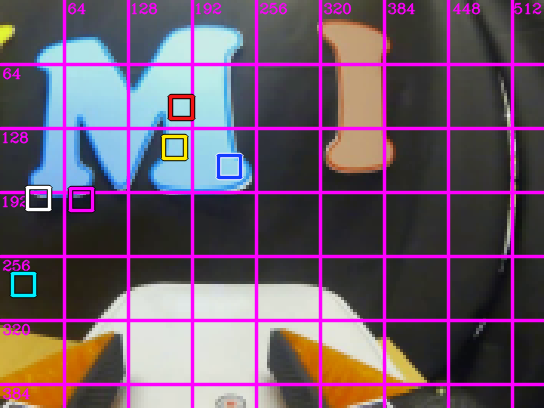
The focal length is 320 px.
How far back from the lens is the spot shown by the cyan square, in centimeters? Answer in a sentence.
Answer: It's roughly 42.6 cm from the lens.
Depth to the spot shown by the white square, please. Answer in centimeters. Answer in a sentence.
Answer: It's roughly 40.2 cm from the lens.
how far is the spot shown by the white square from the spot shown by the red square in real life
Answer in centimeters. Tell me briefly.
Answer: Straight line: 28.6 cm.
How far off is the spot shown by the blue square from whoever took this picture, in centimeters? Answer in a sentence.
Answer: It's roughly 43.2 cm from the lens.
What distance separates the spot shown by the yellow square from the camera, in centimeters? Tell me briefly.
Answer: Around 41.5 cm.
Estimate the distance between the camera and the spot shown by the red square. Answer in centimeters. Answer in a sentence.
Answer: The spot shown by the red square sits about 40.9 cm away.
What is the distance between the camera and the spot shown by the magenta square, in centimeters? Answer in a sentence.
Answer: I'd estimate 41.4 cm.
